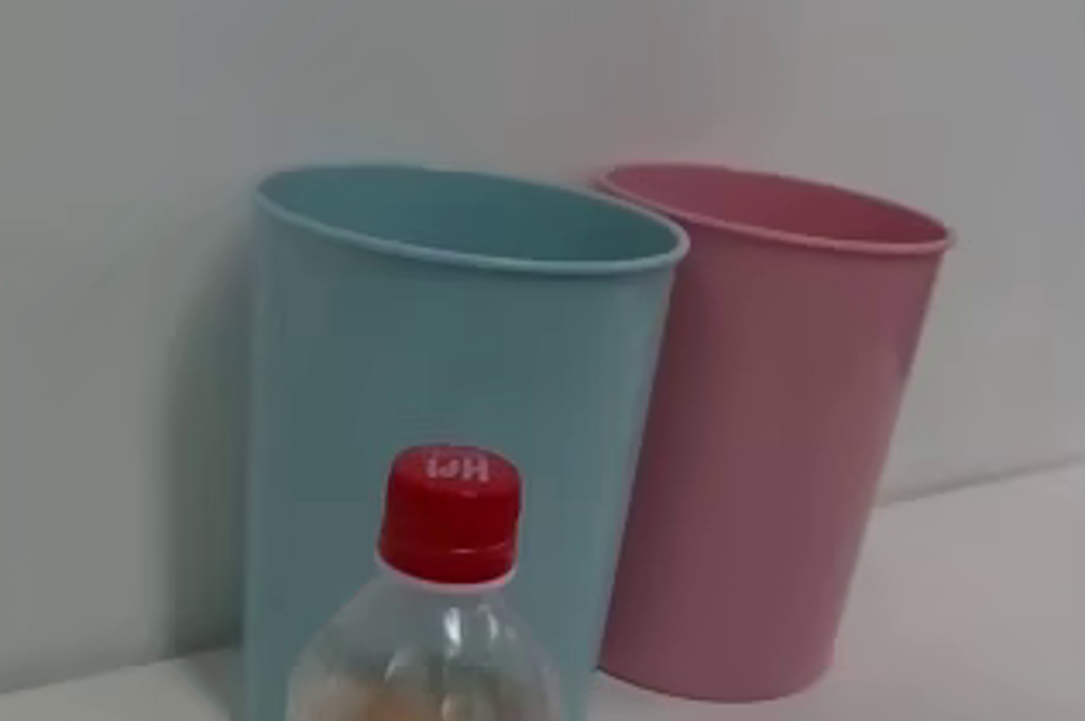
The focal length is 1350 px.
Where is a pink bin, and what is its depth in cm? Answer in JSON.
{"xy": [757, 424], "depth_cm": 57.8}
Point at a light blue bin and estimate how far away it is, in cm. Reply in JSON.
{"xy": [451, 345], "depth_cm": 44.9}
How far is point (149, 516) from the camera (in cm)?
58.1
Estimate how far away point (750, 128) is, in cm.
69.2
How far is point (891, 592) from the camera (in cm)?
77.8
